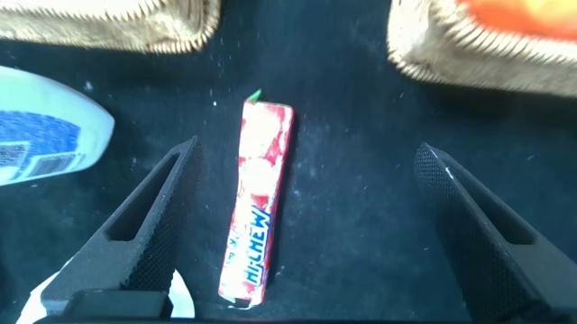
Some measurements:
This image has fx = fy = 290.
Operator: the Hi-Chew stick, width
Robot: 25mm
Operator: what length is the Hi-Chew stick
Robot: 128mm
